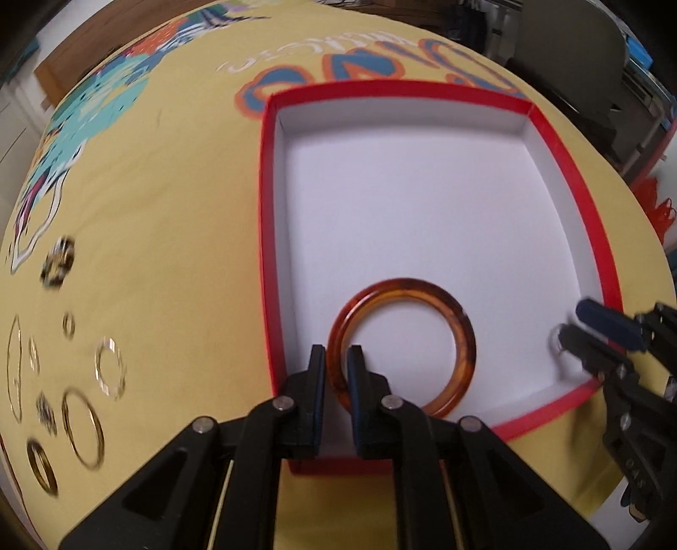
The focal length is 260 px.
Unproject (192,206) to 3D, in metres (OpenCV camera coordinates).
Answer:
(-0.093, -0.051, 0.147)

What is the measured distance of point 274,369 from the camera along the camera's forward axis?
9.6 cm

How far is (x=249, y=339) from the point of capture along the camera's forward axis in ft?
0.396

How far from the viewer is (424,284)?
0.121 m

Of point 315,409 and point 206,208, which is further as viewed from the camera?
point 206,208

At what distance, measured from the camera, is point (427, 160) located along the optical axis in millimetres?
148

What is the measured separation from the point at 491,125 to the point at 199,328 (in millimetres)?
241

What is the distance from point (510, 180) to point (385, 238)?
0.361 feet

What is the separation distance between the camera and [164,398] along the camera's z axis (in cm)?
11.1

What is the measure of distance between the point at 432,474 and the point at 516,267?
12.9cm

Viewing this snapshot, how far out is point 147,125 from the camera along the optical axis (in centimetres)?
20.0

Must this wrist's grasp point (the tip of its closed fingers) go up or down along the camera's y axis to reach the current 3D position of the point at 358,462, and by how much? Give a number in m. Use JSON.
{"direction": "down", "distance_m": 0.045}

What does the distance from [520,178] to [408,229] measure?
0.107m

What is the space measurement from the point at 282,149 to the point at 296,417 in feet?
0.483

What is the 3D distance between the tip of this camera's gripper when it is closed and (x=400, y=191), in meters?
0.098

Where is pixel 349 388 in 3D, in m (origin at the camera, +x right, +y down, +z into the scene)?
(0.006, 0.040, 0.096)

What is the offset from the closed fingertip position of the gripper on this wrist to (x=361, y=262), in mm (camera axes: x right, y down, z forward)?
(13, -46, 0)

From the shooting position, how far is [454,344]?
0.379ft

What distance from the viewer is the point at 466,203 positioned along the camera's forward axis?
0.139 meters

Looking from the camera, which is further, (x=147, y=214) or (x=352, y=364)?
(x=147, y=214)

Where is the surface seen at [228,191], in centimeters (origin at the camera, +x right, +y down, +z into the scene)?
(-6.8, -6.0, 14.9)

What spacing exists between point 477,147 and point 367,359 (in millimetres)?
166

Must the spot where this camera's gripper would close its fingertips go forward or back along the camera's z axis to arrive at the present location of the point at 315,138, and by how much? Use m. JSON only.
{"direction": "forward", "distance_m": 0.023}

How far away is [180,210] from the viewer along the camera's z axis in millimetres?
147

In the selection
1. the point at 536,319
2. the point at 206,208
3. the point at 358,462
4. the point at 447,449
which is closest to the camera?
the point at 447,449

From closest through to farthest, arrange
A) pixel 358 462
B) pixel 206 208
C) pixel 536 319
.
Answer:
1. pixel 358 462
2. pixel 536 319
3. pixel 206 208
